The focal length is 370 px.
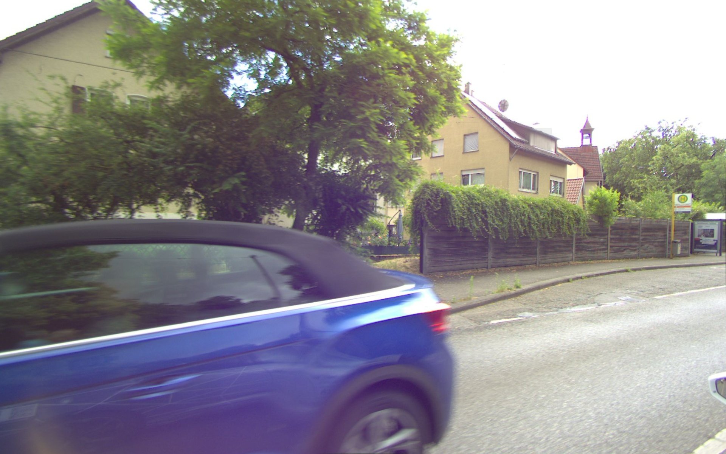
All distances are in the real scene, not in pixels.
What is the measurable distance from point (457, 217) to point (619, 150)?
73.4 metres

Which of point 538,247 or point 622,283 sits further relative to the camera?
point 538,247

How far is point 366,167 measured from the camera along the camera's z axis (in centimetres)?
952

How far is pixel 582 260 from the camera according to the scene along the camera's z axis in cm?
1554

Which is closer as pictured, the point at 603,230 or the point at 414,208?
the point at 414,208

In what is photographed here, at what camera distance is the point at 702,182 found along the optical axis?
32908 millimetres

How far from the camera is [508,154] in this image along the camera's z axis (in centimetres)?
2477

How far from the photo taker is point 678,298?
8.68m

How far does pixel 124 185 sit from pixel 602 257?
1838cm

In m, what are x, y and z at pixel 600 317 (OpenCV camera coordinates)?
(4.18, 1.50, 6.63)

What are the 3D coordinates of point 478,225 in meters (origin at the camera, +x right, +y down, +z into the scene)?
(3.66, -0.14, 12.08)

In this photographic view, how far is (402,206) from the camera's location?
438 inches

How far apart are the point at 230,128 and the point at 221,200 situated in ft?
4.76

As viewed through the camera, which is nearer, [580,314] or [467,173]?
[580,314]

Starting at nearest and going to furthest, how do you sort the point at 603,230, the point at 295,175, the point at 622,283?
the point at 295,175 → the point at 622,283 → the point at 603,230

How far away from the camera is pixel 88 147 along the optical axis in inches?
210

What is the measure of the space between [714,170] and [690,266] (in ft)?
87.7

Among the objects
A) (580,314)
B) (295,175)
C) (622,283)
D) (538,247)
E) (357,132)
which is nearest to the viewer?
(357,132)

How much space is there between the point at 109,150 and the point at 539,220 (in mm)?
13007

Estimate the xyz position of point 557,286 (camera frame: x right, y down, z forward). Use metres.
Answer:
(4.83, 1.38, 9.40)

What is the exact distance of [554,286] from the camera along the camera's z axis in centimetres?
949

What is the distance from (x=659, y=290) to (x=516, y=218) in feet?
14.1

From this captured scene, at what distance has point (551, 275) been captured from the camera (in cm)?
1040
